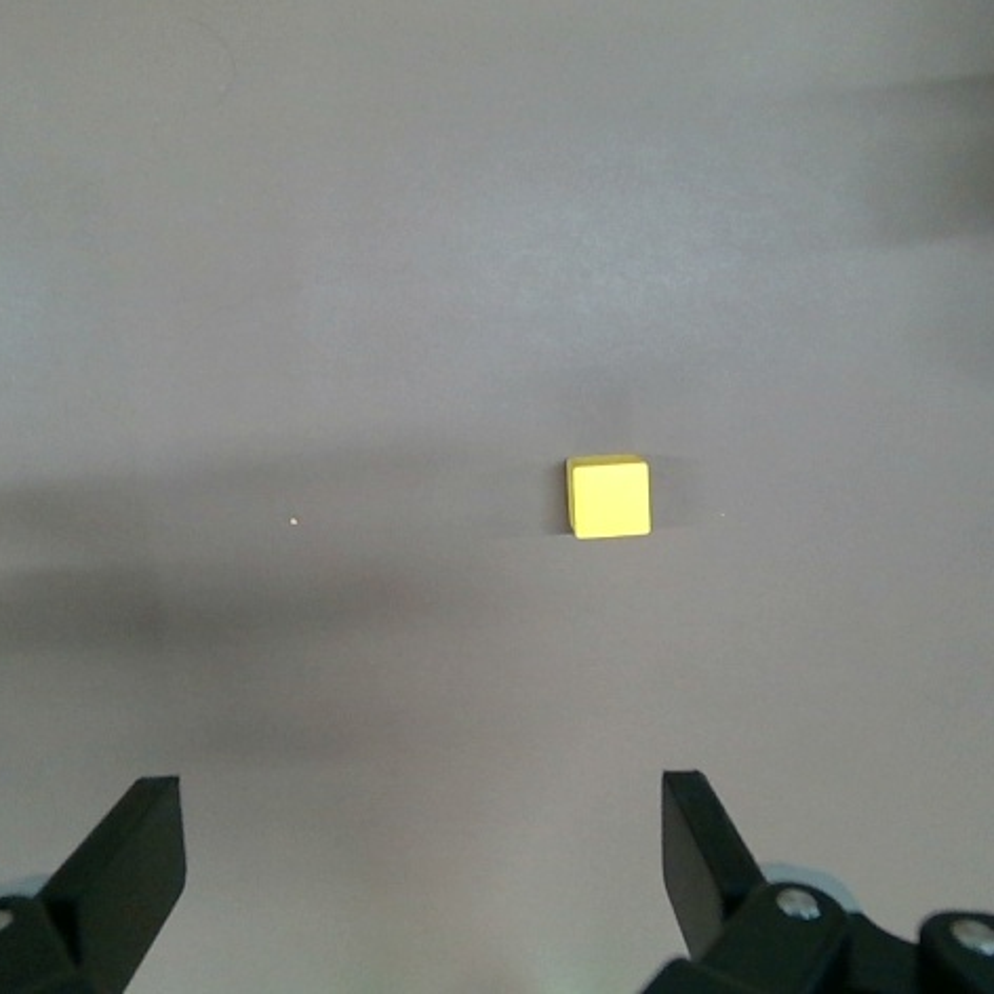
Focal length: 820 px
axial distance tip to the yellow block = 15.1 inches
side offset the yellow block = 4.0 inches to the right
